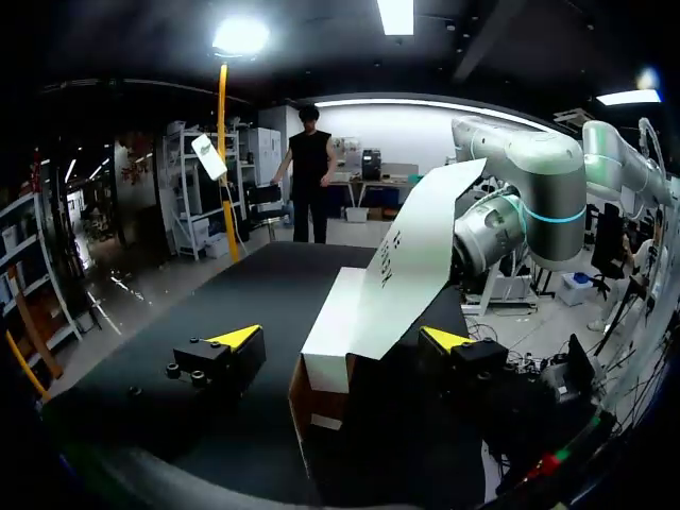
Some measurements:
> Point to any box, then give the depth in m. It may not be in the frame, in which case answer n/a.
(345, 319), 0.2 m
